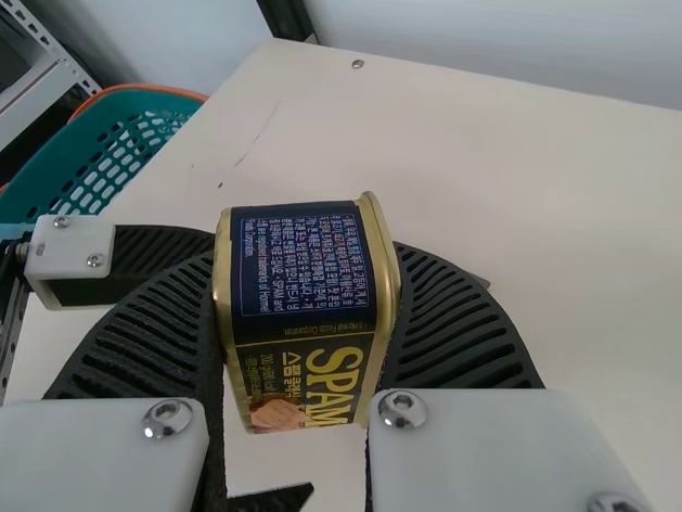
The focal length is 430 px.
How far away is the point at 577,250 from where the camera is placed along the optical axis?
1.018 ft

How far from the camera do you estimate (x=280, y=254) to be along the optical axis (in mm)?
111

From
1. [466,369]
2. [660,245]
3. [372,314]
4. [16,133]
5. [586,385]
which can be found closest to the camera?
[466,369]

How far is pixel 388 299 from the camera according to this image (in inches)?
4.16

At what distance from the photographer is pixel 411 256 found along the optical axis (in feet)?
0.390

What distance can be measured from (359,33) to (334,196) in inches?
10.53

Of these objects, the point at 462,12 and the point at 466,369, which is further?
the point at 462,12

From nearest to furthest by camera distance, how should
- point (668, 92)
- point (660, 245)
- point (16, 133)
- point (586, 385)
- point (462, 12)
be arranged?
point (586, 385), point (660, 245), point (668, 92), point (462, 12), point (16, 133)

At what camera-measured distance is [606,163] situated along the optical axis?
339mm

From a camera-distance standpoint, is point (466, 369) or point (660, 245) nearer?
point (466, 369)

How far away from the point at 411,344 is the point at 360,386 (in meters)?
0.046

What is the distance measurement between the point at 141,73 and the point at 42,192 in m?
0.531

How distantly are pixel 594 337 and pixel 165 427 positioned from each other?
290 millimetres

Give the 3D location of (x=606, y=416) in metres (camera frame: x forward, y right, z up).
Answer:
(0.253, 0.159, -0.096)

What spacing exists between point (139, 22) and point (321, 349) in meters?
0.961

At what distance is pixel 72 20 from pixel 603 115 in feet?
3.868

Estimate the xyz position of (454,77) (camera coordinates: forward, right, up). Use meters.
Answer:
(0.444, 0.119, 0.187)

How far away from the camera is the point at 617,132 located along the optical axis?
350mm

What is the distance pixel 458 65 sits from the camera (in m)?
0.481

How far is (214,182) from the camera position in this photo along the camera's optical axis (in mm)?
471

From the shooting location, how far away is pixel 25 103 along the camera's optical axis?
909mm

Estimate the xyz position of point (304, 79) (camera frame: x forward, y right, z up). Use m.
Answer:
(0.518, -0.045, 0.215)

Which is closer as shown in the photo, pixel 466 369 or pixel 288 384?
pixel 466 369
